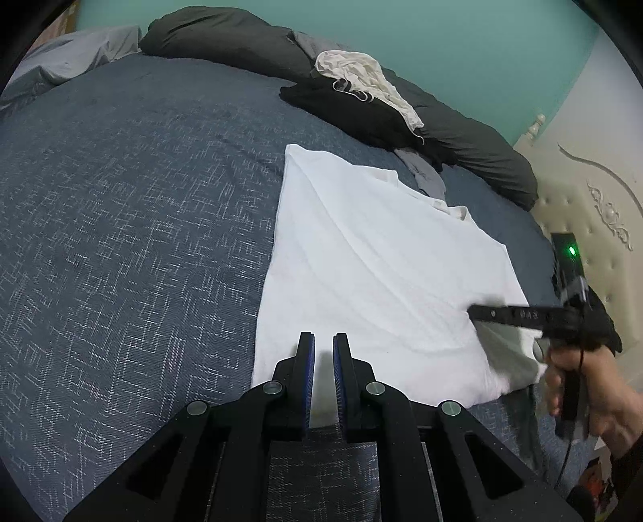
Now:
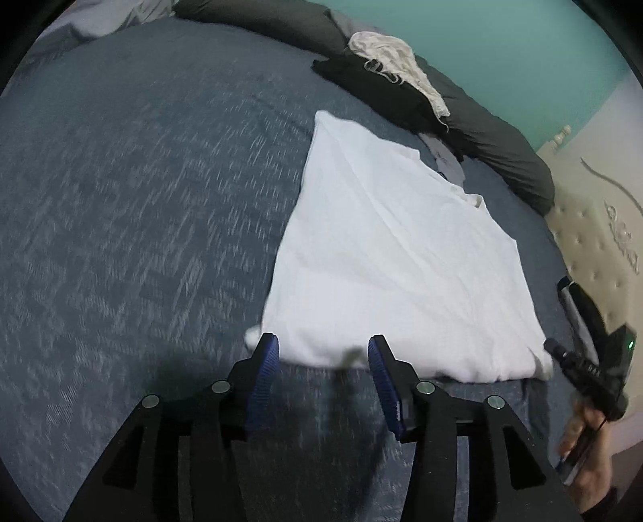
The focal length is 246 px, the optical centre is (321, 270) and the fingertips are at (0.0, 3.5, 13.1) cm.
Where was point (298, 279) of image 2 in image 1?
[282, 341]
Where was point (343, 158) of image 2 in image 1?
[316, 195]
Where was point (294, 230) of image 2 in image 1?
[271, 288]
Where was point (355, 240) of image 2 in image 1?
[336, 288]
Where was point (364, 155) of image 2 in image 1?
[338, 187]
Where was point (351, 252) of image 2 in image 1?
[333, 302]
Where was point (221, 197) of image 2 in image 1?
[193, 261]
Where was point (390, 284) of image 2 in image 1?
[374, 330]
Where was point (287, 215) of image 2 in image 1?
[264, 272]
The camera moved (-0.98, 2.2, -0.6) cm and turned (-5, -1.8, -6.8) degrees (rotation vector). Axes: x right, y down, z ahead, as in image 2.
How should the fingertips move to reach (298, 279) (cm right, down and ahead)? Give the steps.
Match in image 1: (282, 341)
Lens distortion: small
Without the rotation = (282, 341) rotated by (5, 1.8, 6.8) degrees = (284, 314)
Parallax in y = 314 - 279 = 35 px
Pixels from centre = 314 - 270 = 44 px
Depth = (focal length * move down - pixels from centre * move ahead) / parallax = (246 * 2.2 - 44 * (-0.6)) / 35 = (541.2 - (-26.4)) / 35 = 567.6 / 35 = 16.2 cm
Right of the camera = (x - centre x) * depth / focal length = (298 - 321) * 16.2 / 246 = -1.5 cm
Down from the camera = (y - centre y) * depth / focal length = (279 - 270) * 16.2 / 246 = 0.6 cm
From the fingertips = (right, down, depth) - fingertips = (-1.5, 0.6, 16.2) - (0.0, 3.5, 13.1) = (-1.5, -2.9, 3.1) cm
Between the fingers? no
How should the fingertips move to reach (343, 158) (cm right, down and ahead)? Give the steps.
Match in image 1: (316, 195)
Lens distortion: too large to triangulate
Depth by eye: about 23.7 cm
Right of the camera: about 2.3 cm
Down from the camera: about -11.7 cm
From the fingertips = (right, down, depth) - fingertips = (2.3, -11.7, 23.7) - (0.0, 3.5, 13.1) = (2.3, -15.2, 10.6) cm
Between the fingers? no
